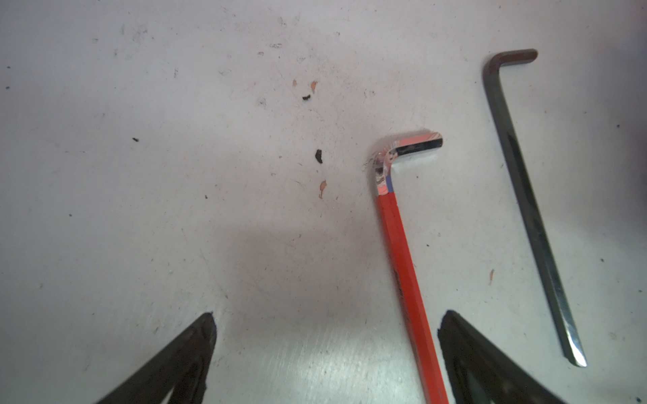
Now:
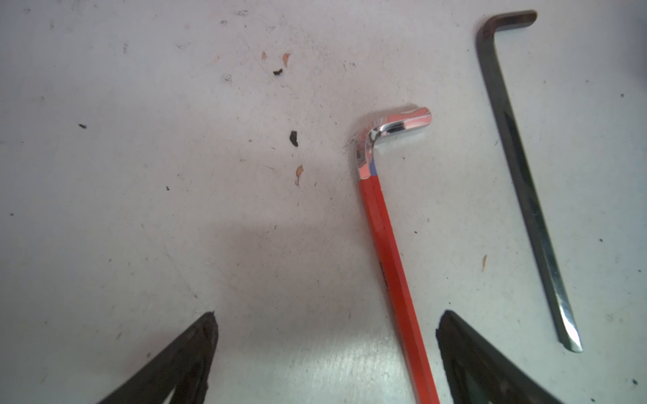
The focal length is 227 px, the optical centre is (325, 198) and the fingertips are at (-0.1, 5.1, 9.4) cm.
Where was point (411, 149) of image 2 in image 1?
[424, 169]
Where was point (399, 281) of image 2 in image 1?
[413, 290]
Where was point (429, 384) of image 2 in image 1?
[440, 388]
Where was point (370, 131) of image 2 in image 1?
[387, 152]
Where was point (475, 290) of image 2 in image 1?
[483, 303]
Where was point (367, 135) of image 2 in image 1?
[384, 155]
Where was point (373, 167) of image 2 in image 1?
[390, 184]
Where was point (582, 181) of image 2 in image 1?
[582, 204]
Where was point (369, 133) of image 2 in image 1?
[387, 154]
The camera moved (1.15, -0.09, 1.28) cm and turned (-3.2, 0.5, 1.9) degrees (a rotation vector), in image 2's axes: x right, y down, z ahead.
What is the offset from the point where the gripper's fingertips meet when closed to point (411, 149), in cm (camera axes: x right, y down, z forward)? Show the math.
Same point in image 1: (424, 169)
Lens distortion: small
Without the rotation = (424, 169) rotated by (3.2, -0.5, -1.9) degrees = (421, 153)
Parallax in x = 421 - 411 = 10 px
Pixels from centre = 421 - 325 = 96 px
Depth = (focal length * move right - pixels from centre * move ahead) / parallax = (227 * 1.15 - 96 * 1.28) / 10 = (261.05 - 122.88) / 10 = 138.17 / 10 = 13.8 cm
Right of the camera ≈ 5.2 cm
Down from the camera ≈ -2.8 cm
From the fingertips = (right, down, depth) - fingertips = (5.2, -2.8, 13.8) - (-0.1, 5.1, 9.4) = (5.3, -7.9, 4.4) cm
Between the fingers? no
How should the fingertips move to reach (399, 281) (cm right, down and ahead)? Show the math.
Same point in image 1: (413, 290)
Lens distortion: small
Without the rotation = (413, 290) rotated by (3.2, -0.5, -1.9) degrees = (412, 272)
Parallax in x = 412 - 399 = 13 px
Pixels from centre = 412 - 325 = 87 px
Depth = (focal length * move right - pixels from centre * move ahead) / parallax = (227 * 1.15 - 87 * 1.28) / 13 = (261.05 - 111.36) / 13 = 149.69 / 13 = 11.5 cm
Right of the camera ≈ 3.7 cm
Down from the camera ≈ 4.0 cm
From the fingertips = (right, down, depth) - fingertips = (3.7, 4.0, 11.5) - (-0.1, 5.1, 9.4) = (3.8, -1.1, 2.1) cm
Between the fingers? no
